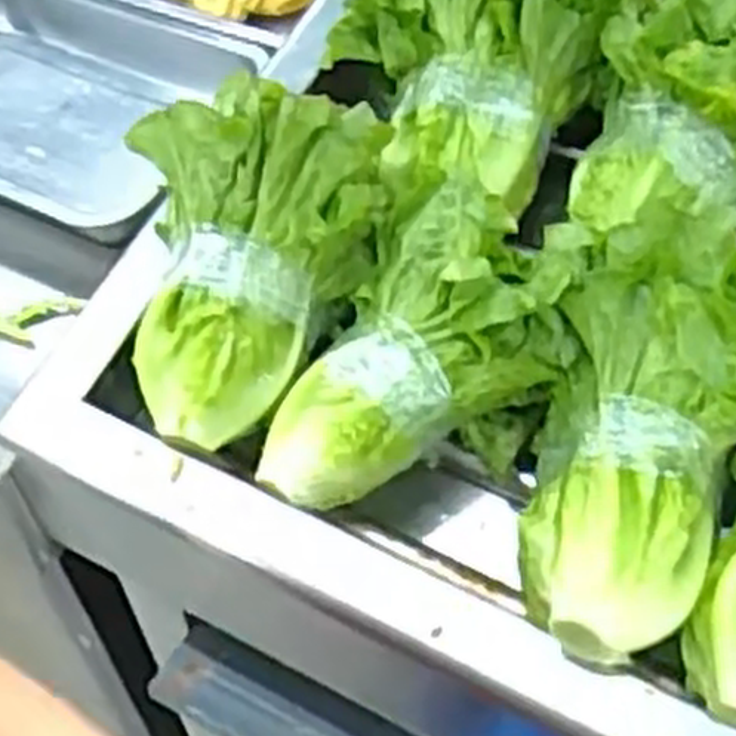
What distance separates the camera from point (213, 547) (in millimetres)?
587

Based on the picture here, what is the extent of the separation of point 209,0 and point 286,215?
1.491ft

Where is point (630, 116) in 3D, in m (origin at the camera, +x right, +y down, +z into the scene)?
(0.140, -0.134, 0.628)

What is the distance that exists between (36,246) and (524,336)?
0.448 m

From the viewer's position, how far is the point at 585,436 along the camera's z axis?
53.8cm

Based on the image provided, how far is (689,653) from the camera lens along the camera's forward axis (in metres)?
0.501

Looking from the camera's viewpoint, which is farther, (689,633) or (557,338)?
(557,338)

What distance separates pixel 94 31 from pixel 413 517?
55.7 cm

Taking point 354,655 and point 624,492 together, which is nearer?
point 624,492

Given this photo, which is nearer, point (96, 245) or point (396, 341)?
point (396, 341)

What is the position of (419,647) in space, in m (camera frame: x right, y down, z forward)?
(0.024, 0.127, 0.541)

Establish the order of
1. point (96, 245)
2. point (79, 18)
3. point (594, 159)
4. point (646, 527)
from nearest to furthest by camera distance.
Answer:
point (646, 527) → point (594, 159) → point (96, 245) → point (79, 18)

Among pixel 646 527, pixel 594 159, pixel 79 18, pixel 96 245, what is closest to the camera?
pixel 646 527

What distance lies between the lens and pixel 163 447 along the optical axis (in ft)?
1.991

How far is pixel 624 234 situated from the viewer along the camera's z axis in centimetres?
56.4

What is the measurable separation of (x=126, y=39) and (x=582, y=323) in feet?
1.847

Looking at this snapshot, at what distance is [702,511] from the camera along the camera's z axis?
0.510 metres

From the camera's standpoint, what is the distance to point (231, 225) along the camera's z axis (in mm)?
606

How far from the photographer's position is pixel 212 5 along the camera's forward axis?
993mm

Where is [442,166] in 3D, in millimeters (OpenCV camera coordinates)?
(40, -108, 632)

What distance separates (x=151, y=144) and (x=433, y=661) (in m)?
0.300

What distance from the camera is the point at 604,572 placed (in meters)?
0.499

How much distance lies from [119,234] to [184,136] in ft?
0.752
